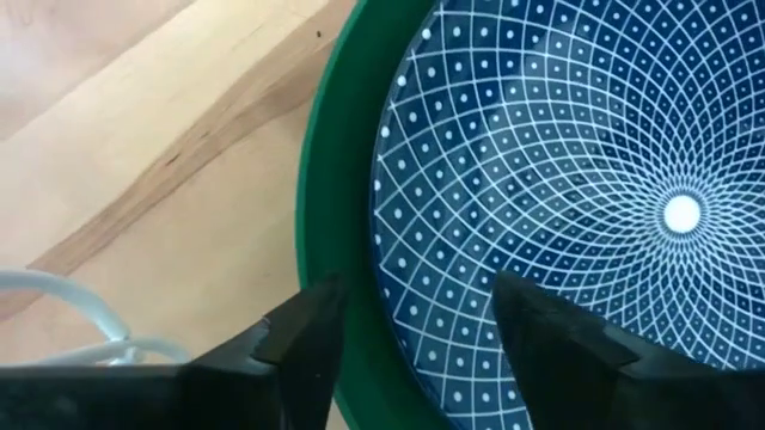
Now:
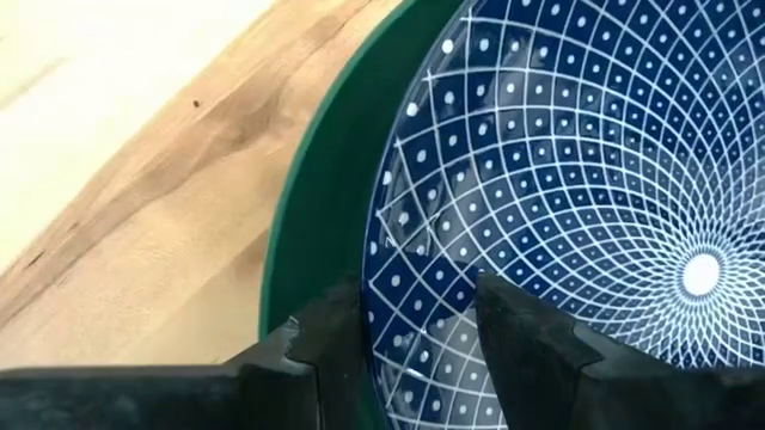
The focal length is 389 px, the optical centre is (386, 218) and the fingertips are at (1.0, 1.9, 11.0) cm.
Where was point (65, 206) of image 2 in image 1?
[200, 115]
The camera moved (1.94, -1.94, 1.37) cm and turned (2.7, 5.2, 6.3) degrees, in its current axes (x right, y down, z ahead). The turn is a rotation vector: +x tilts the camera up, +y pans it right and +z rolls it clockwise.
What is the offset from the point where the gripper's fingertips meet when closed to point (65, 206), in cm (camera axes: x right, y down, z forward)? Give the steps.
Same point in image 1: (200, 115)
Lens distortion: small
Corrected for the turn = (200, 115) rotated by (-2.7, -5.2, -6.3) degrees = (147, 153)
Parallax in x = 147 - 65 = 82 px
Pixels from centre = 147 - 386 = -239 px
Depth = (focal length * move right - pixels from centre * move ahead) / parallax = (389 * 1.94 - (-239) * 1.37) / 82 = (754.66 - (-327.43)) / 82 = 1082.09 / 82 = 13.2 cm
Right of the camera: about -11.1 cm
Down from the camera: about -0.4 cm
Offset = (right, down, depth) - fingertips = (-11.1, -0.4, 13.2) - (1.0, 1.9, 11.0) = (-12.1, -2.3, 2.2) cm
Between the fingers? no
